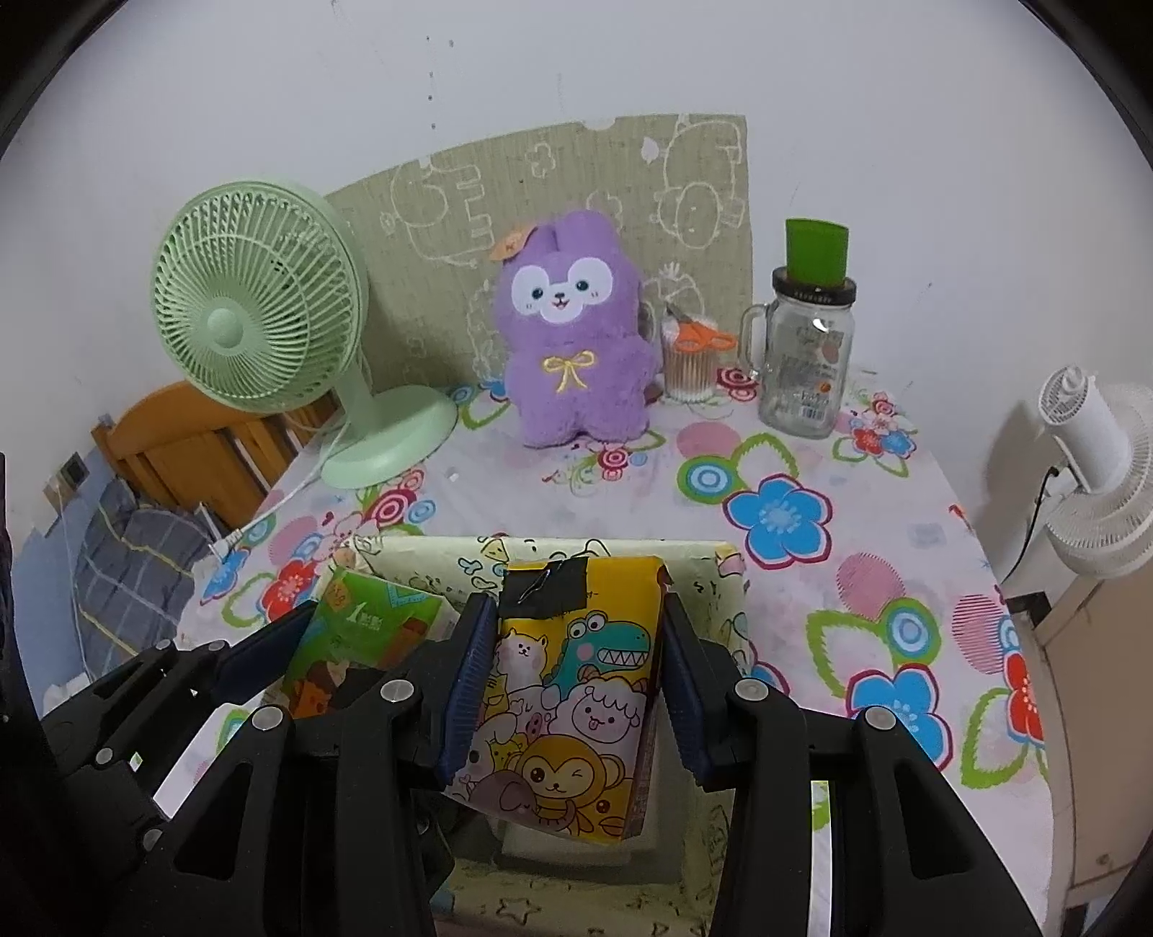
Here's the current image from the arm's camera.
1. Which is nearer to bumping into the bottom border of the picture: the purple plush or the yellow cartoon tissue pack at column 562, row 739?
the yellow cartoon tissue pack
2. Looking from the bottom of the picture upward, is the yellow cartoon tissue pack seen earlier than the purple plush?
yes
